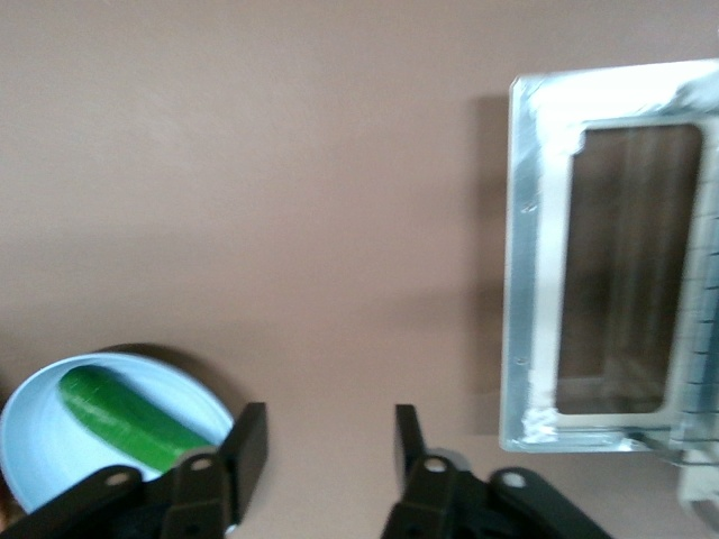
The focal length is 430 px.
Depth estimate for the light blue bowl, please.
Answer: The camera is 0.392m from the light blue bowl.
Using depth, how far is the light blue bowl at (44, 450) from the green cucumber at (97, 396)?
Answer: That's roughly 0.104m.
